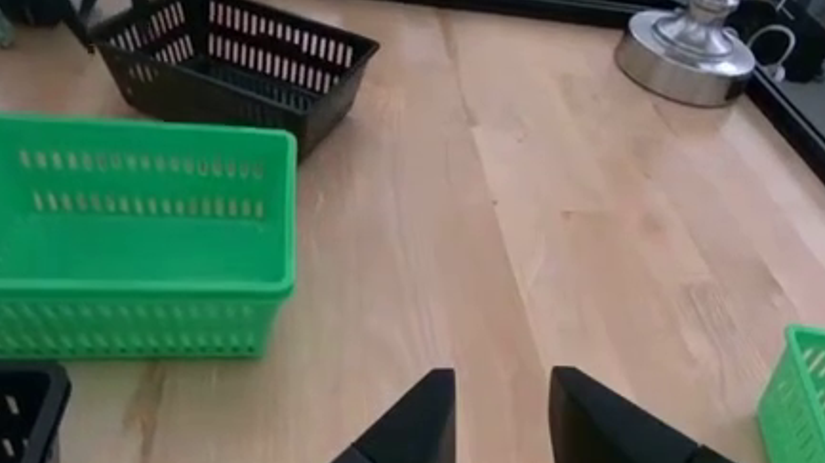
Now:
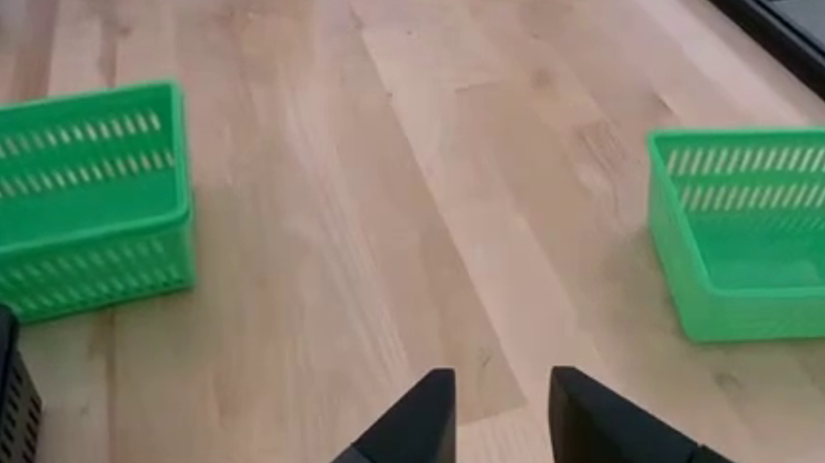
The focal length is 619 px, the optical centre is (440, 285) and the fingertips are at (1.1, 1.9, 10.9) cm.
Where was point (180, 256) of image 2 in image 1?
[263, 326]
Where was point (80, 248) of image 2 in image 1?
[164, 299]
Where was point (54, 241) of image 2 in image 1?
[140, 286]
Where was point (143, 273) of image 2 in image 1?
[217, 334]
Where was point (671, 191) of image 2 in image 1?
[810, 391]
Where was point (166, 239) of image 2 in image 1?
[259, 308]
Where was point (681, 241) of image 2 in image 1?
[810, 443]
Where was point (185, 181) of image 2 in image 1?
[292, 252]
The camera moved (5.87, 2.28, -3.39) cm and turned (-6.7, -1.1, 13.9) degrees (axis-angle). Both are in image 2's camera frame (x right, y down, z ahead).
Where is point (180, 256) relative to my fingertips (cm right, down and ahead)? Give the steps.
Match in image 1: (263, 326)
Lens distortion: small
With the camera's turn undone = (263, 326) rotated by (6.7, 1.1, -13.9) degrees = (283, 294)
Shift in x = 283 - 180 = 103 px
Pixels from centre = 283 - 440 = -157 px
Depth = (focal length * move right - pixels from centre * move ahead) / shift = (619 * 5.87 - (-157) * (-3.39)) / 103 = (3633.53 - 532.23) / 103 = 3101.3 / 103 = 30.1 cm
Right of the camera ~ -12.8 cm
Down from the camera ~ -1.4 cm
Offset = (right, down, depth) - fingertips = (-12.8, -1.4, 30.1) - (1.1, 1.9, 10.9) = (-13.9, -3.3, 19.2) cm
If I closed now, would that point be between the fingertips? no
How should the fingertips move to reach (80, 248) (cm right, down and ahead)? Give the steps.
Match in image 1: (164, 299)
Lens distortion: small
With the camera's turn undone = (164, 299) rotated by (6.7, 1.1, -13.9) degrees = (181, 291)
Shift in x = 181 - 80 = 101 px
Pixels from centre = 181 - 440 = -259 px
Depth = (focal length * move right - pixels from centre * move ahead) / shift = (619 * 5.87 - (-259) * (-3.39)) / 101 = (3633.53 - 878.01) / 101 = 2755.52 / 101 = 27.3 cm
Right of the camera ~ -16.1 cm
Down from the camera ~ -1.6 cm
Offset = (right, down, depth) - fingertips = (-16.1, -1.6, 27.3) - (1.1, 1.9, 10.9) = (-17.2, -3.5, 16.4) cm
If I closed now, would that point be between the fingertips? no
